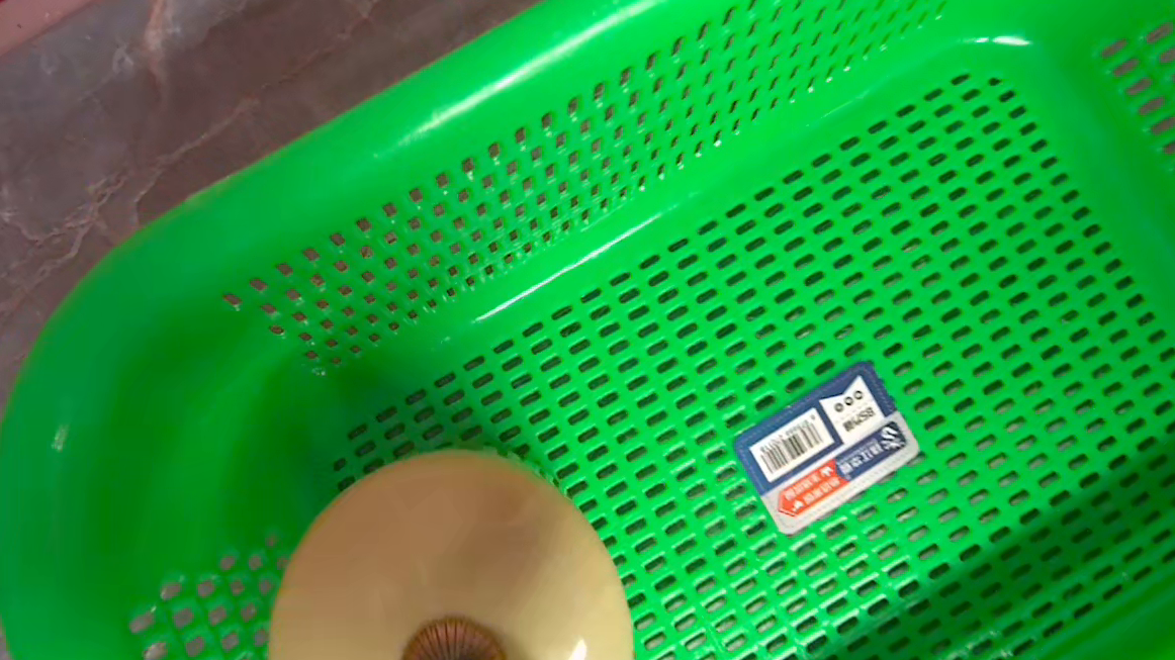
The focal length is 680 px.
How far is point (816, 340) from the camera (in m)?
0.238
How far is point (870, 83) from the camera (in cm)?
24.5
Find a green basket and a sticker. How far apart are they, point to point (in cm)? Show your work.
Green basket: pixel (1016, 117), depth ≈ 24.6 cm
Sticker: pixel (834, 442), depth ≈ 23.4 cm
Offset in the image plane ≈ 13.0 cm
Depth offset = 24.6 - 23.4 = 1.2 cm
Total distance = √(offset in the image plane² + depth offset²) = √(13.0² + 1.2²) = 13.1 cm
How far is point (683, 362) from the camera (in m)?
0.239
